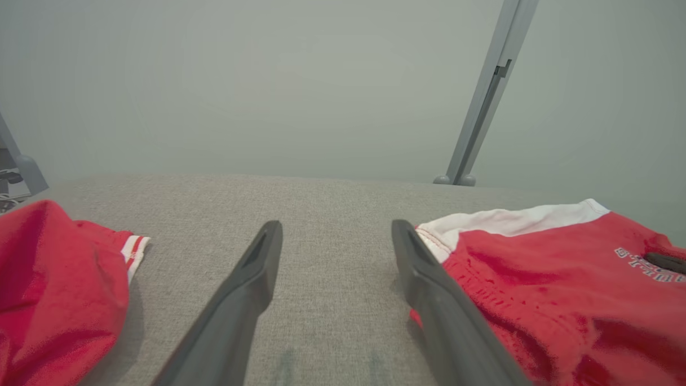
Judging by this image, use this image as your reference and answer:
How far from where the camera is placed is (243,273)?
0.077 metres

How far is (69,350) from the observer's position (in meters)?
0.110

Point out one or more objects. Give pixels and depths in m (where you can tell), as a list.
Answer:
- shorts (546, 285)
- grey metal post (484, 106): 0.612 m

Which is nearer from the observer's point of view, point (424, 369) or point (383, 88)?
point (424, 369)

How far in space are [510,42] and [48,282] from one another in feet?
2.367

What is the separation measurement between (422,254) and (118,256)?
176mm

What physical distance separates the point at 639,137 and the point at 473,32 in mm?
537

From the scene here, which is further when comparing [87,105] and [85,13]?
[87,105]

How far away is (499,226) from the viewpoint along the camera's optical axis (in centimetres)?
20.9

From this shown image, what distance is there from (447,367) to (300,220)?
207 mm

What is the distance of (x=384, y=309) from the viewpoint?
0.583 feet

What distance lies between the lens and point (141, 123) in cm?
55.8

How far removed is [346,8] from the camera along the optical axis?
49.4 centimetres

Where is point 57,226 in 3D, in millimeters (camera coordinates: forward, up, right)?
(127, -16, -138)

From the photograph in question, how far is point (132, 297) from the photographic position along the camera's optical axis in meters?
0.168

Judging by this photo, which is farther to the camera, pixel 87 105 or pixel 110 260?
pixel 87 105

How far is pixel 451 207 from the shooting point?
311mm

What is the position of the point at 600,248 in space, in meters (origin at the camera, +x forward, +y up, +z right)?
(0.232, -0.048, 0.226)
